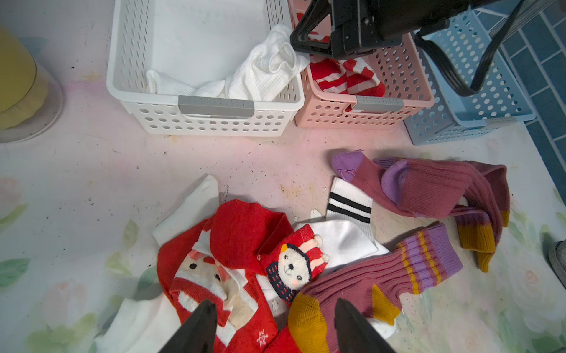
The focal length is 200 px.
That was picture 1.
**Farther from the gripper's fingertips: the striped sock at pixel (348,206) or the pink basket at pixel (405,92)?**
pink basket

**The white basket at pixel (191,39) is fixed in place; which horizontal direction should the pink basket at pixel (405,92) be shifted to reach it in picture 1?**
left

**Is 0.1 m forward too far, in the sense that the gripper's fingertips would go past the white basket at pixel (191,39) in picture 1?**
No.

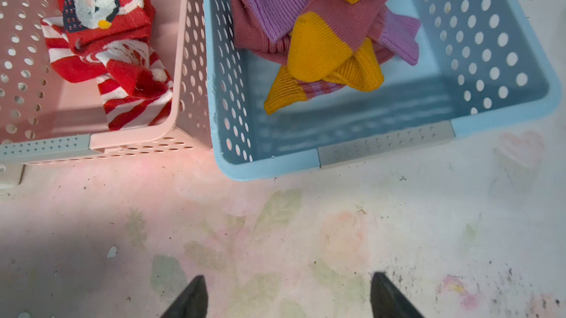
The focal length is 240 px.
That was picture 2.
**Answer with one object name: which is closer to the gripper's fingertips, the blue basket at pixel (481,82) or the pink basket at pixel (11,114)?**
blue basket

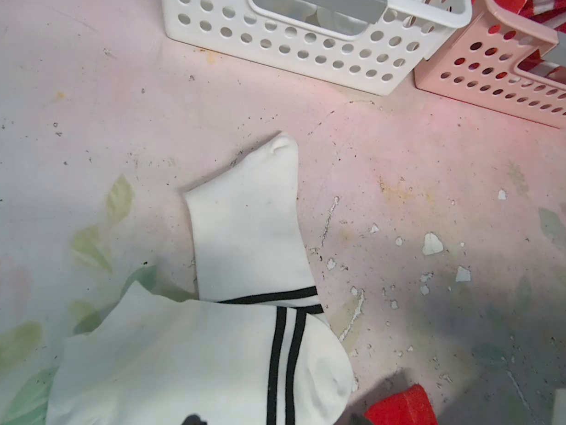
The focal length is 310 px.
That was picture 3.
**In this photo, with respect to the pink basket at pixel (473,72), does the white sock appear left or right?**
left

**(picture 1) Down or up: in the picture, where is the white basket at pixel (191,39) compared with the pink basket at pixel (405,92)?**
up

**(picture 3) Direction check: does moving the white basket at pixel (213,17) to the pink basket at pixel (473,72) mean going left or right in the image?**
right

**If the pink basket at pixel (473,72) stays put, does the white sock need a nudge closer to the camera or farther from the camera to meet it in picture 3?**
farther

